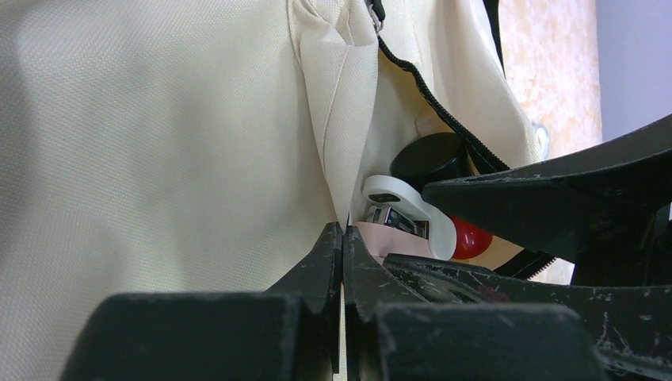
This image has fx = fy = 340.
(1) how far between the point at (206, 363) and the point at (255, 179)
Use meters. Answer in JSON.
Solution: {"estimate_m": 0.126}
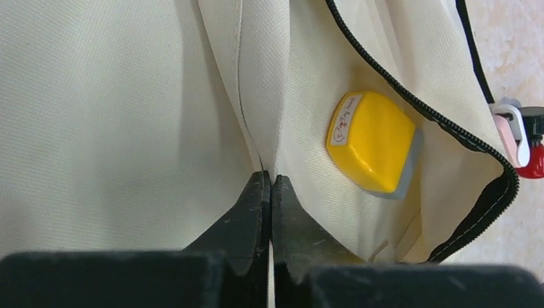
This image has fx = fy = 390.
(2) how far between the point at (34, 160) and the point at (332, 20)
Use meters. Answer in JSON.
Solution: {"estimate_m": 0.135}
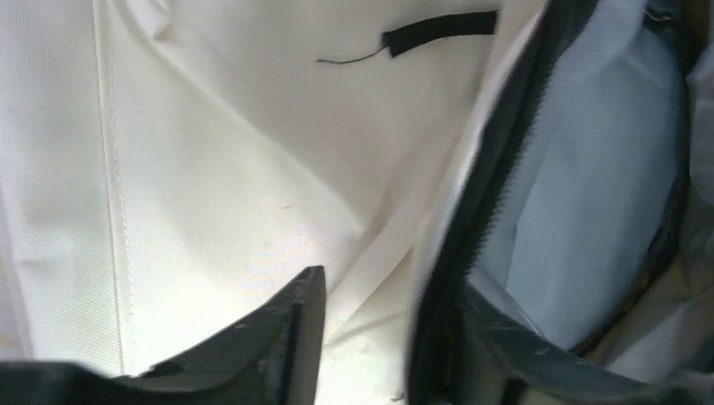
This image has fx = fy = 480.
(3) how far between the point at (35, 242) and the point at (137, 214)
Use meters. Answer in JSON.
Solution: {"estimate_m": 0.040}
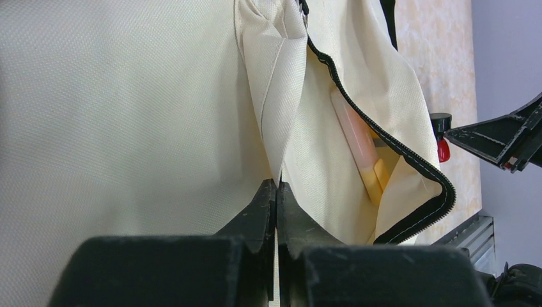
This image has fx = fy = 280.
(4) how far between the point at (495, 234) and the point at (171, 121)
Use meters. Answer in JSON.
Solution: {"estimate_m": 0.863}
